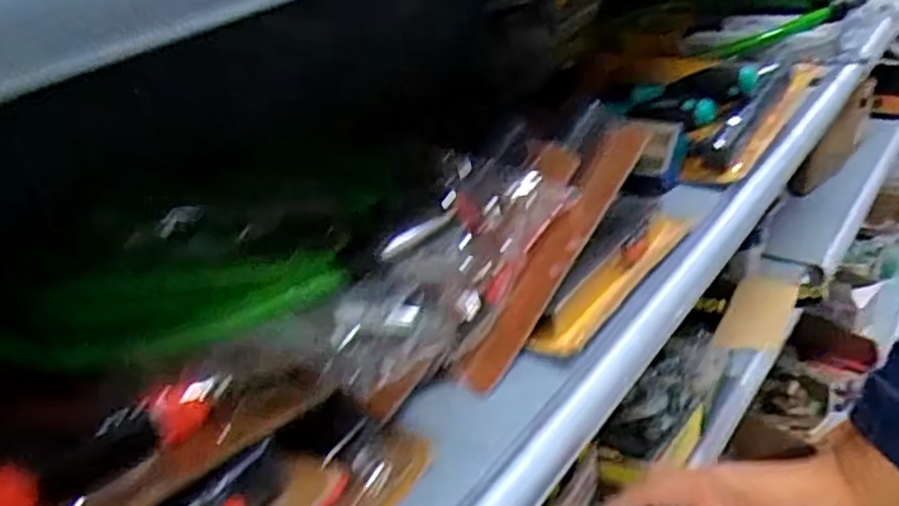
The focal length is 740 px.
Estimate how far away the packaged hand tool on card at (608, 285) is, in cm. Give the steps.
Opposite edges: (671, 217), (545, 355)
Real span ≈ 13.0 cm
Span in the image = √((671 - 545)² + (355 - 217)²) = 187 px
Depth = focal length · real span / span in the image = 740 · 13.0 / 187 = 51.4 cm
